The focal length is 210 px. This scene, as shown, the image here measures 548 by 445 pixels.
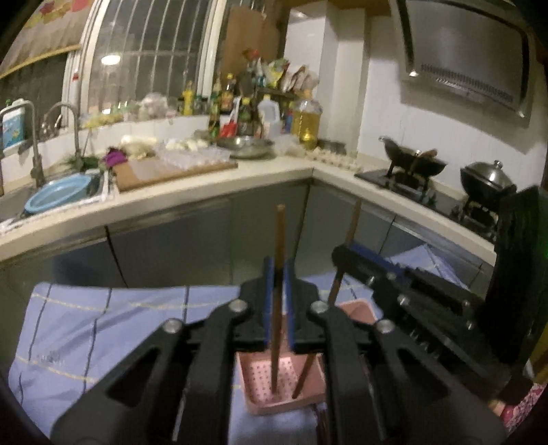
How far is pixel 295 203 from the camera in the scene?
84.9 cm

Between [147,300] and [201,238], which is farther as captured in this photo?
[201,238]

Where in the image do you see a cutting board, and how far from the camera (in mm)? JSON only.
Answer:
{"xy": [171, 171], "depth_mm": 537}

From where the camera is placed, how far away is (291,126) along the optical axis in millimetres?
957

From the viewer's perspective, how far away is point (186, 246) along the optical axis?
55.7 centimetres

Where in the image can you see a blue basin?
[58,197]

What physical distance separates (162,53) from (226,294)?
1.262m

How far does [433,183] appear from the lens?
87.6 centimetres

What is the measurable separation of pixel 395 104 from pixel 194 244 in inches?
46.73

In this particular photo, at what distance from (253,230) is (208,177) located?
26.2 centimetres

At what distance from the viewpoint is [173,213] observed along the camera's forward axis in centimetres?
49.3

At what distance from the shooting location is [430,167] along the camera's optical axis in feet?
2.155

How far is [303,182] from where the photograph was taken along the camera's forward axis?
2.724ft

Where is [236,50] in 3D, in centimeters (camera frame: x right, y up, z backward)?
(-23.4, 95.1, -91.8)

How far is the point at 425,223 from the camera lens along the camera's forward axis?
1.798 feet

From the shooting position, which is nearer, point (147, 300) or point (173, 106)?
point (147, 300)

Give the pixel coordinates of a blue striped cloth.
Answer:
(103, 329)

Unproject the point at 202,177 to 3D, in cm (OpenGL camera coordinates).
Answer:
(-21.1, 11.0, -56.5)

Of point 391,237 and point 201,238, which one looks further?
point 391,237

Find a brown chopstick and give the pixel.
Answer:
(276,308)

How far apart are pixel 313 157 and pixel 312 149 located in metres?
0.116

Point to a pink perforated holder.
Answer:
(317,377)
